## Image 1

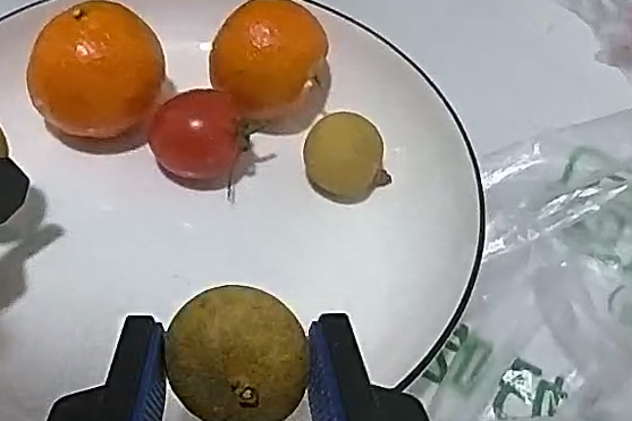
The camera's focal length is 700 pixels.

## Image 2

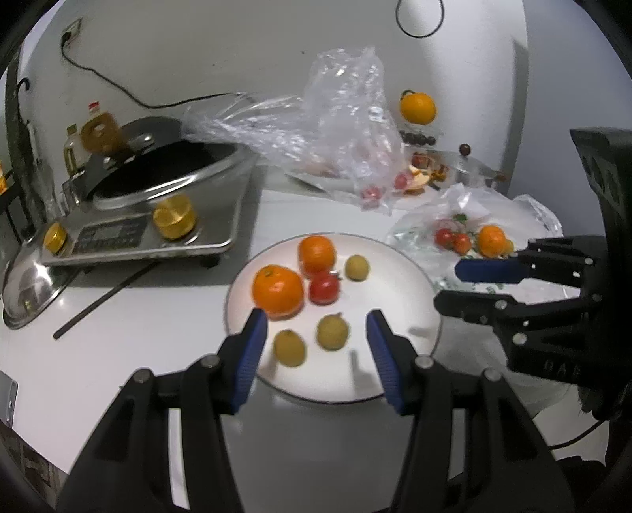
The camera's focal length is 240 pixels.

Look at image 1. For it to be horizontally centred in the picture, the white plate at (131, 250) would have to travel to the right.
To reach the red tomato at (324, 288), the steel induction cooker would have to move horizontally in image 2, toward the right.
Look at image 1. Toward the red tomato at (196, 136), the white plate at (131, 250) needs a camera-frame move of 1.9 centimetres to the right, 3.3 centimetres up and 0.3 centimetres forward.
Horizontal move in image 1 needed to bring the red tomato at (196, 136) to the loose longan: right.
